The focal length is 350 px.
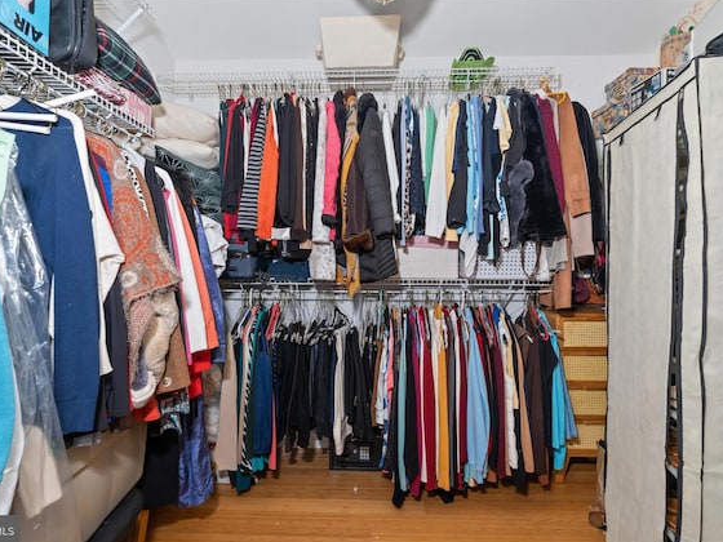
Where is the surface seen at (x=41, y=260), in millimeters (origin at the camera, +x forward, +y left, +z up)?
(692, 671, 23)

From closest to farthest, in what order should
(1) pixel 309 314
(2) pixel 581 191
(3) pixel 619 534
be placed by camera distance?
(3) pixel 619 534
(2) pixel 581 191
(1) pixel 309 314

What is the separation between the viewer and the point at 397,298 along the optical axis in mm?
2117

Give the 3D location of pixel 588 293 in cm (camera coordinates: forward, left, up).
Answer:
(185, -116, -12)

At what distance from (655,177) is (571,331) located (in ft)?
2.79

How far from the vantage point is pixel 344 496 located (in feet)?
5.92

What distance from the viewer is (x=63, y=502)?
2.48 feet

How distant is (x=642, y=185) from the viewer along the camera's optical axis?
1.34 meters

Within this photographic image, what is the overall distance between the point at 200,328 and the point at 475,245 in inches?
50.8

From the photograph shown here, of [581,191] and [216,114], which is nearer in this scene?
[581,191]

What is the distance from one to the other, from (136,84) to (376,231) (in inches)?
43.4

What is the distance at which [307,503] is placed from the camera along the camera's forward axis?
1.75 meters

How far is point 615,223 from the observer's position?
1.53m

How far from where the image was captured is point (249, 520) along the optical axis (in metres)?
1.64

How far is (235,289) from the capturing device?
2105 mm

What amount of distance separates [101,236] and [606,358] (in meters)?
2.20

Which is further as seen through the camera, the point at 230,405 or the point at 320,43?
the point at 320,43

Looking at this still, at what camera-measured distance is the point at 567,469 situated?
2006mm

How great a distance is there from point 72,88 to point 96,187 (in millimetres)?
419

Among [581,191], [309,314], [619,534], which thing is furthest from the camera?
[309,314]

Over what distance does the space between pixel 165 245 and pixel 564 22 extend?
231 centimetres

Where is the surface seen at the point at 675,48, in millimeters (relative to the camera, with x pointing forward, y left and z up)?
(1861, -1599, 1139)
